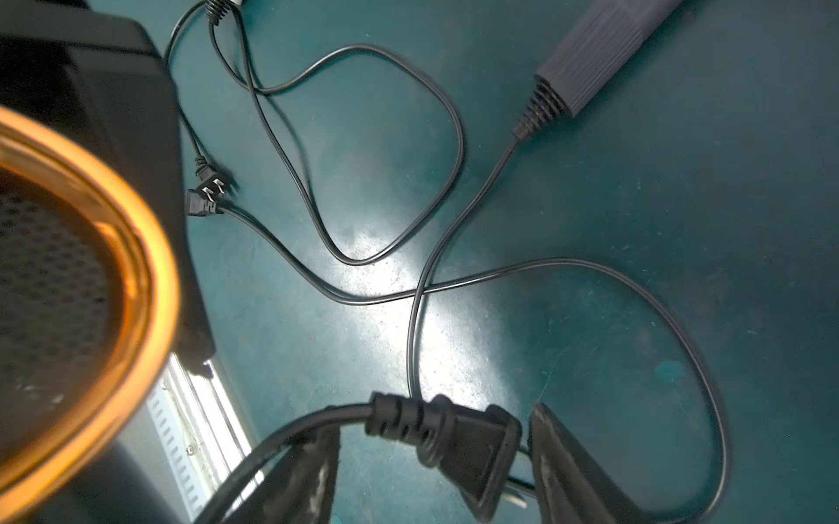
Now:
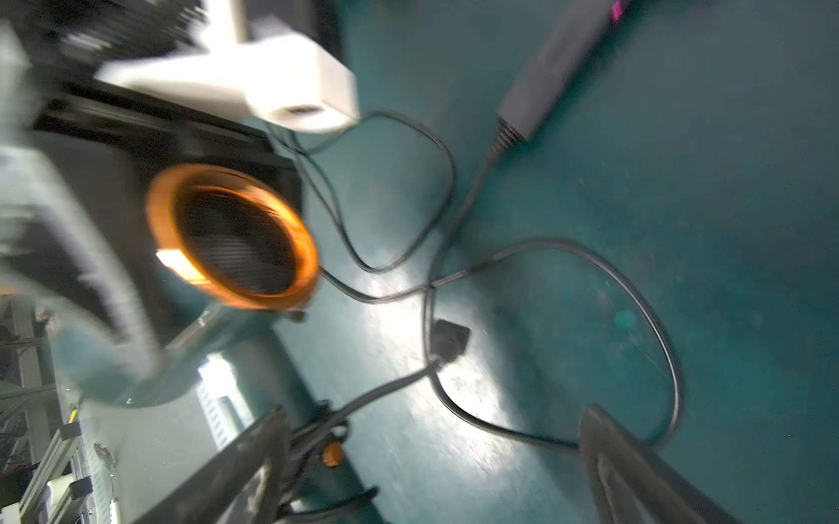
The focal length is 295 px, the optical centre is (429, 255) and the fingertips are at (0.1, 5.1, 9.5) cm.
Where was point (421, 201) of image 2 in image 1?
[418, 178]
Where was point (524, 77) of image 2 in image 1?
[590, 19]
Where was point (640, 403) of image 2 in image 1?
[674, 473]
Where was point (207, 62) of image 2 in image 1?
out of view
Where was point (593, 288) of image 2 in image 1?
[634, 327]
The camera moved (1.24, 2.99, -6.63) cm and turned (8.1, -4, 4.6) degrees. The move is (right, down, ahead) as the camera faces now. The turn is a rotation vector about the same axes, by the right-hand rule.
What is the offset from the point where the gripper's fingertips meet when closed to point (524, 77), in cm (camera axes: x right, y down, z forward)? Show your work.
In image 1: (590, 19)
Lens distortion: small
Without the rotation = (590, 19) rotated by (-8.1, 4, -4.6) degrees = (583, 62)
Parallax in x = 583 - 524 = 59 px
Pixels from centre = 583 - 429 = 154 px
Depth = (focal length * move right - pixels from centre * move ahead) / parallax = (295 * 1.24 - 154 * (-6.63)) / 59 = (365.8 - (-1021.02)) / 59 = 1386.82 / 59 = 23.5 cm
Right of the camera ≈ 7.5 cm
Down from the camera ≈ -13.2 cm
Offset = (right, down, depth) - fingertips = (7.5, -13.2, 23.5) - (0.1, 5.1, 9.5) = (7.4, -18.3, 14.0) cm
Between the fingers? no
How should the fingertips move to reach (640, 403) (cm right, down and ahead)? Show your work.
In image 1: (674, 473)
Lens distortion: small
Without the rotation = (674, 473) rotated by (-8.1, 4, -4.6) degrees = (769, 539)
Parallax in y = 539 - 403 = 136 px
Pixels from centre = 539 - 255 = 284 px
Depth = (focal length * move down - pixels from centre * move ahead) / parallax = (295 * 2.99 - 284 * (-6.63)) / 136 = (882.05 - (-1882.92)) / 136 = 2764.97 / 136 = 20.3 cm
Right of the camera ≈ 14.5 cm
Down from the camera ≈ 9.5 cm
Offset = (right, down, depth) - fingertips = (14.5, 9.5, 20.3) - (0.1, 5.1, 9.5) = (14.4, 4.4, 10.8) cm
Between the fingers? no
